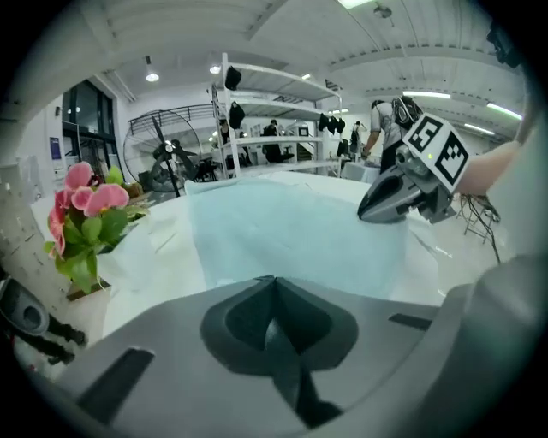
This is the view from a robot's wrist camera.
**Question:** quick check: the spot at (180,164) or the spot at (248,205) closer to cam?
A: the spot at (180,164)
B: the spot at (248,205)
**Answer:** B: the spot at (248,205)

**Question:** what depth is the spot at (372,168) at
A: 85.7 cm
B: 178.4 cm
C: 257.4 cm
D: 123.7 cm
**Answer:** D: 123.7 cm

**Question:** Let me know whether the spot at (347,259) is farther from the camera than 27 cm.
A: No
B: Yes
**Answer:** A: No

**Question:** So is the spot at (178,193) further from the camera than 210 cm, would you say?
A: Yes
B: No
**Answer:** B: No

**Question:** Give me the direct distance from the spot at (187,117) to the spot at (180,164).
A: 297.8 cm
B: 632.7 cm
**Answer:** B: 632.7 cm

